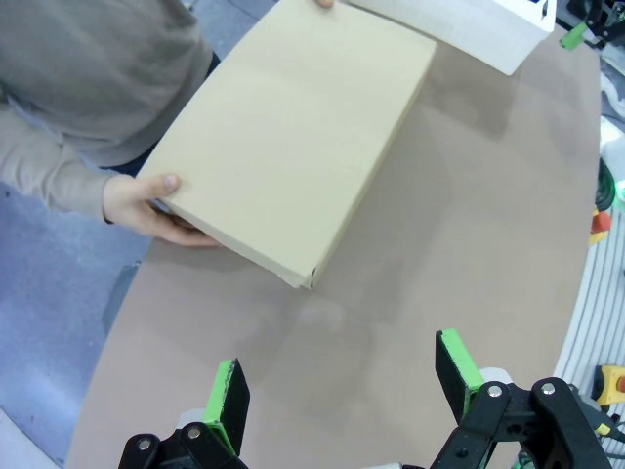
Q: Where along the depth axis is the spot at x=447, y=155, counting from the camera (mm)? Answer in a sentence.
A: The distance between the lens and the spot at x=447, y=155 is 480mm.
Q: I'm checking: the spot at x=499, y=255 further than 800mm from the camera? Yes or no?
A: No.
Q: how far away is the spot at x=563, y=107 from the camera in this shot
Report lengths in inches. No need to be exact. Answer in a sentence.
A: Along the camera's viewing axis, the spot at x=563, y=107 is 20in out.
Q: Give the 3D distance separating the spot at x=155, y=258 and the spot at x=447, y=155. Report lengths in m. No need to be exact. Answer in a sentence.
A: The estimated distance from the spot at x=447, y=155 to the spot at x=155, y=258 is 0.43m.
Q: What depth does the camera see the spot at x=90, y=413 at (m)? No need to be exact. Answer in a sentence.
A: The camera sees the spot at x=90, y=413 at a depth of 0.40m.
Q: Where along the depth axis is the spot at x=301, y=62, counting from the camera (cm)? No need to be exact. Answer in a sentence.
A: In camera coordinates, the spot at x=301, y=62 has a depth of 37cm.
